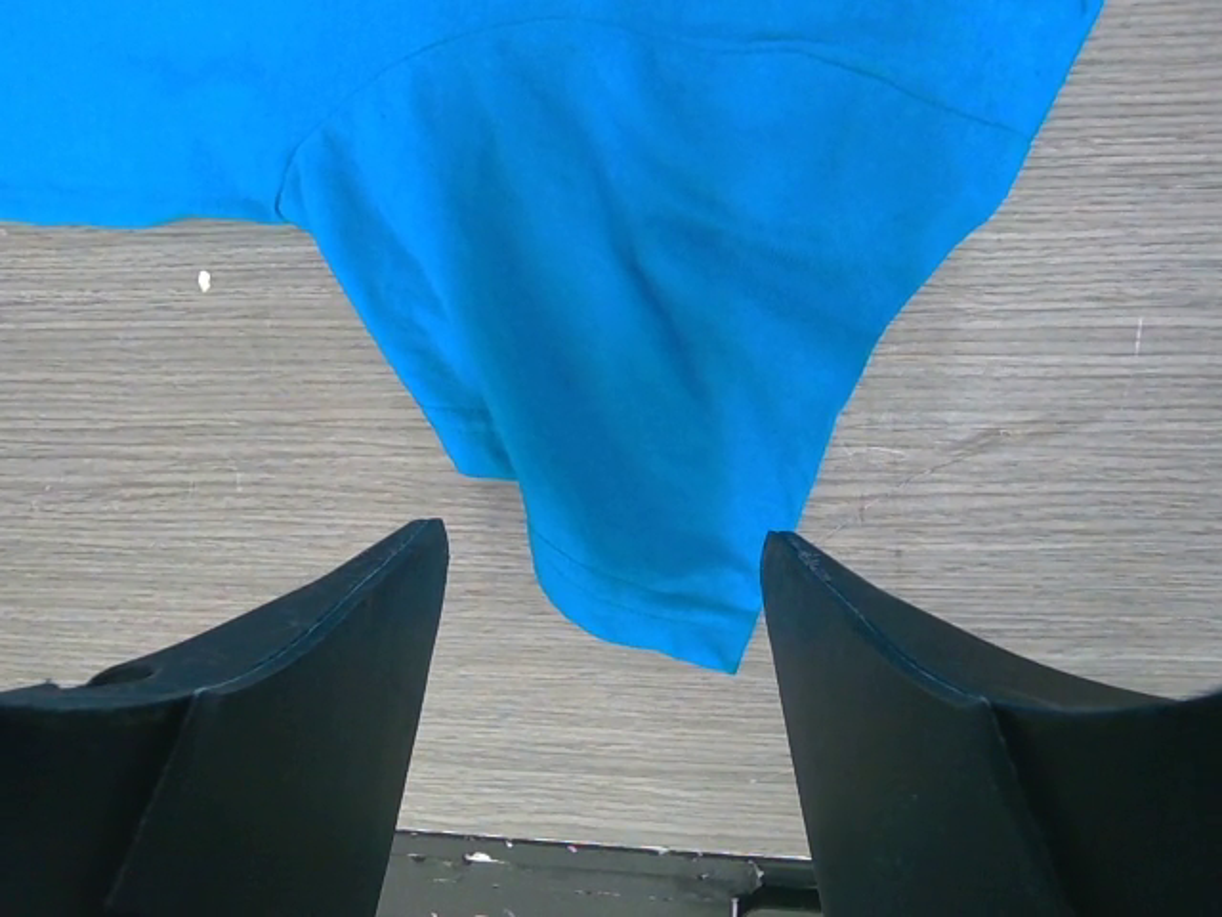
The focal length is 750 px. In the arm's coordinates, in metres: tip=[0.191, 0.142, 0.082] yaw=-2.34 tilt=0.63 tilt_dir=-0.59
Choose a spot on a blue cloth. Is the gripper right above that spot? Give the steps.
Blue cloth: at (631, 234)
Going straight down, the gripper lands at: (631, 470)
Offset right in the image: about -0.001 m
Offset up in the image: about 0.063 m
Image right, in the arm's axes = (cos(yaw), sin(yaw)) = (cos(-2.34), sin(-2.34)) = (-0.696, -0.718)
Image up, in the arm's axes = (-sin(yaw), cos(yaw)) = (0.718, -0.696)
Move = offset right * image right + offset up * image up = -0.001 * (-0.696, -0.718) + 0.063 * (0.718, -0.696) = (0.046, -0.043) m
Target = tip + move = (0.191, 0.142) + (0.046, -0.043) = (0.237, 0.099) m
Length of the move = sqrt(0.046^2 + (-0.043)^2) = 0.063 m
Lined up (within 0.02 m)? 0.063 >= 0.02, so no
